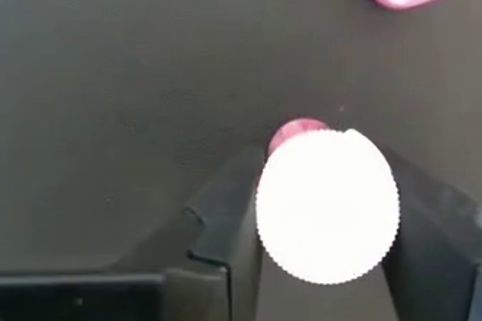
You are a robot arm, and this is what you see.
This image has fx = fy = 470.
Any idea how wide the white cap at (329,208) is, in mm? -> roughly 24 millimeters
